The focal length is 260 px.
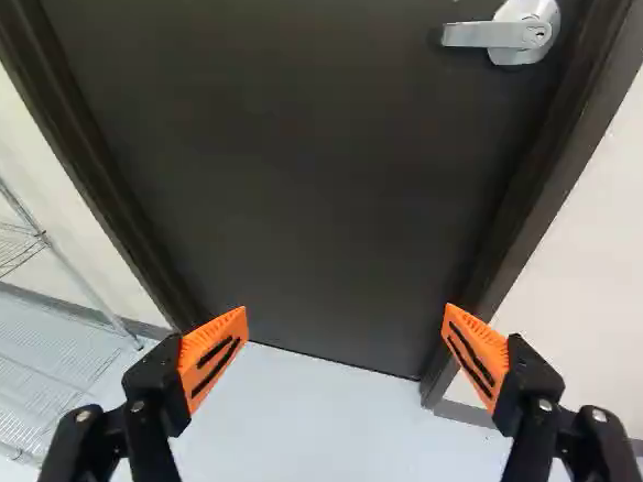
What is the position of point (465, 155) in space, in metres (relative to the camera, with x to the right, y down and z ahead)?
(0.238, -0.143, 0.427)

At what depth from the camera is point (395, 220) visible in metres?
0.534

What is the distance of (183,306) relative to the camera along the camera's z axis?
36.77 inches

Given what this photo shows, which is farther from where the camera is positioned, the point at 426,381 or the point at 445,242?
the point at 426,381

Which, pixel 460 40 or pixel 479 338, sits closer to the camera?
pixel 479 338

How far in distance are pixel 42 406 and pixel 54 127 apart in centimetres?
100.0

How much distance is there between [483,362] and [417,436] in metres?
0.894

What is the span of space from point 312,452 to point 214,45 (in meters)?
1.026

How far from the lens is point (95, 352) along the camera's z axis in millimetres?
1080

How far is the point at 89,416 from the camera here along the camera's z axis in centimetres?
10.3

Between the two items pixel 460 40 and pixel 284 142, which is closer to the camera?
pixel 460 40

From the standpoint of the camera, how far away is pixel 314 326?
2.842 ft

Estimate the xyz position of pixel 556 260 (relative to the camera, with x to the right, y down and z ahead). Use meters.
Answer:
(0.416, 0.034, 0.432)

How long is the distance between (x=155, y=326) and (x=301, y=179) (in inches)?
36.23

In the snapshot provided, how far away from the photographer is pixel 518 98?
36.2 cm

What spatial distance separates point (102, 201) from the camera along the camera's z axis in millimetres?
631

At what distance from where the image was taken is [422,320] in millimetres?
693
